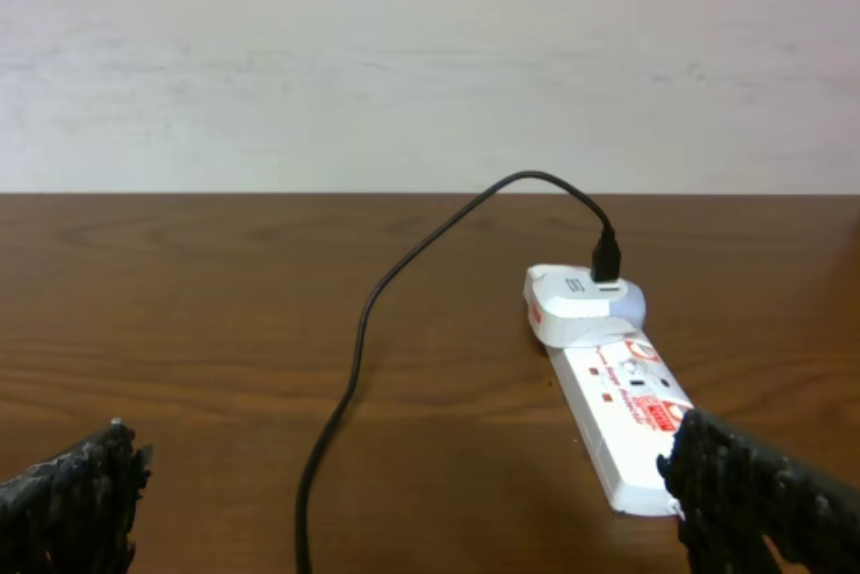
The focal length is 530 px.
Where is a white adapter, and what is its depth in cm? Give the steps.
Position in the image: (627, 396)
Endpoints: (570, 405), (663, 364)
Span in pixels = √((663 − 570)² + (405 − 364)²) = 102 px
Real span ≈ 6.2 cm
Distance from the camera = focal length × real span ÷ span in pixels = 530 × 6.2 ÷ 102 = 32.2 cm
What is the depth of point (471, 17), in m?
0.52
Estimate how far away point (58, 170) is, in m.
0.61
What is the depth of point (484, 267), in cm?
47.2
